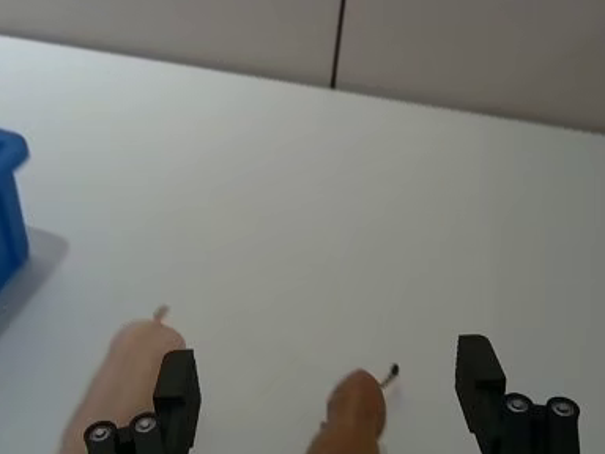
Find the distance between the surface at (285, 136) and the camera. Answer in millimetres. About 465 mm.
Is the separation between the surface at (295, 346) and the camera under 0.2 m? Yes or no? No.
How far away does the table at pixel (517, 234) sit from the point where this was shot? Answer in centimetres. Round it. About 39 cm.
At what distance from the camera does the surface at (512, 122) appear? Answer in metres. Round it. About 0.51 m.
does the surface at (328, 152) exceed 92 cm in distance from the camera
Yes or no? No.
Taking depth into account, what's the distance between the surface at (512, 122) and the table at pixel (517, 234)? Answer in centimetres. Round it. About 15 cm.
